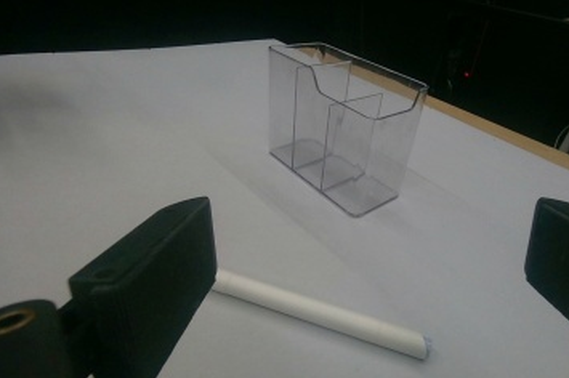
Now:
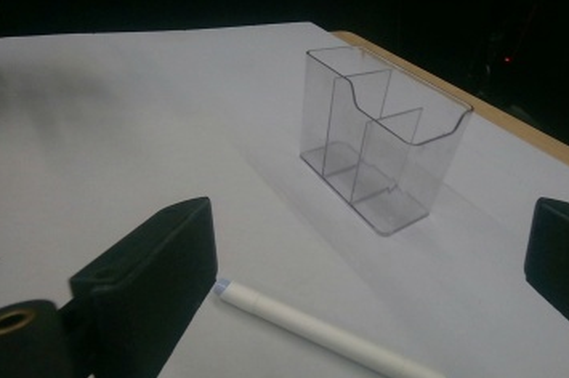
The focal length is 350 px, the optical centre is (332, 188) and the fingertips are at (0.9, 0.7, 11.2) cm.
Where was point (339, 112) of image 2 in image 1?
[303, 101]
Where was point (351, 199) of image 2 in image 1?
[321, 187]
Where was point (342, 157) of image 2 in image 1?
[310, 151]
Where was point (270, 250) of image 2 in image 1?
[243, 237]
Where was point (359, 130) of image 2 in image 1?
[323, 115]
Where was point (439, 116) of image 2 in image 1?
[398, 99]
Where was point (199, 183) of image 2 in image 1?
[169, 182]
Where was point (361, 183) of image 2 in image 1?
[329, 172]
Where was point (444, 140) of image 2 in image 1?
[404, 116]
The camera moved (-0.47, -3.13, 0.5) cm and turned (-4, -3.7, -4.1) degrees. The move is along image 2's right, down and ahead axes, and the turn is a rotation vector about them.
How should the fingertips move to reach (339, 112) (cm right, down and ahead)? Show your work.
In image 1: (303, 101)
Lens distortion: small
Without the rotation = (303, 101) rotated by (4, 3.7, 4.1) degrees = (333, 74)
Shift in y = 74 - 112 = -38 px
Pixels from centre = 74 - 188 = -114 px
Depth = (focal length * move down - pixels from centre * move ahead) / shift = (350 * (-3.13) - (-114) * 0.5) / (-38) = (-1095.5 - (-57)) / (-38) = -1038.5 / (-38) = 27.3 cm
Right of the camera = (x - centre x) * depth / focal length = (339 - 332) * 27.3 / 350 = 0.5 cm
Down from the camera = (y - centre y) * depth / focal length = (112 - 188) * 27.3 / 350 = -5.9 cm
From the fingertips = (right, down, depth) - fingertips = (0.5, -5.9, 27.3) - (0.9, 0.7, 11.2) = (-0.4, -6.6, 16.1) cm
Between the fingers? no
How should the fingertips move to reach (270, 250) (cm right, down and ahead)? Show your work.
In image 1: (243, 237)
Lens distortion: small
Without the rotation = (243, 237) rotated by (4, 3.7, 4.1) degrees = (265, 206)
Shift in y = 206 - 250 = -44 px
Pixels from centre = 206 - 188 = 18 px
Depth = (focal length * move down - pixels from centre * move ahead) / shift = (350 * (-3.13) - 18 * 0.5) / (-44) = (-1095.5 - 9) / (-44) = -1104.5 / (-44) = 25.1 cm
Right of the camera = (x - centre x) * depth / focal length = (270 - 332) * 25.1 / 350 = -4.4 cm
Down from the camera = (y - centre y) * depth / focal length = (250 - 188) * 25.1 / 350 = 4.4 cm
From the fingertips = (right, down, depth) - fingertips = (-4.4, 4.4, 25.1) - (0.9, 0.7, 11.2) = (-5.3, 3.7, 13.9) cm
Between the fingers? no
